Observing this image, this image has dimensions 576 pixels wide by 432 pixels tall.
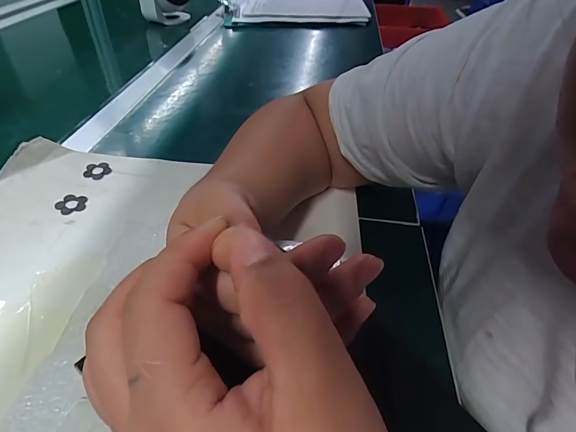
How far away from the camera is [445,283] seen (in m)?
0.268

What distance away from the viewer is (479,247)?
23.8cm

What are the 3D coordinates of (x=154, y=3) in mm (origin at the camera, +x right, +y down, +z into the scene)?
(-282, -449, 766)

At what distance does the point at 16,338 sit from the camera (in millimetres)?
232

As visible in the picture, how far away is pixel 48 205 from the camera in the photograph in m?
0.325

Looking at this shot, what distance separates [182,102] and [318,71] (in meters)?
0.249

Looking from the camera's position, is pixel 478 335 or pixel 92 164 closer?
pixel 478 335

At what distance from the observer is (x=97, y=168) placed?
36.8cm

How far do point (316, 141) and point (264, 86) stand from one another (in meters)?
0.277

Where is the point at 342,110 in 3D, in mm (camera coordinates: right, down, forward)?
(42, -82, 288)

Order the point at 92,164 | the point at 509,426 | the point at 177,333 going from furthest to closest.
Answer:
1. the point at 92,164
2. the point at 509,426
3. the point at 177,333

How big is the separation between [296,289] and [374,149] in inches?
8.10

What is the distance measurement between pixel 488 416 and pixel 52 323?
28.1 centimetres

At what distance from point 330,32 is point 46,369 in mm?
771

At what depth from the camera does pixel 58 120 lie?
174.1 cm

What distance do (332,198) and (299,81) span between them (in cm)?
30.0

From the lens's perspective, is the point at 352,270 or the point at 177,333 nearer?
the point at 177,333

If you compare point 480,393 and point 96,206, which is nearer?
point 480,393

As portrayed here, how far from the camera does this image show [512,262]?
21.3 centimetres

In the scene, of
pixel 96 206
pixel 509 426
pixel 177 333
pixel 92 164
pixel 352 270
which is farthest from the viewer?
pixel 92 164

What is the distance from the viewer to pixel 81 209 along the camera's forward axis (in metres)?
0.327

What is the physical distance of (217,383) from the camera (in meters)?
0.100

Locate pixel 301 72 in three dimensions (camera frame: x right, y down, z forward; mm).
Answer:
(21, -231, 597)
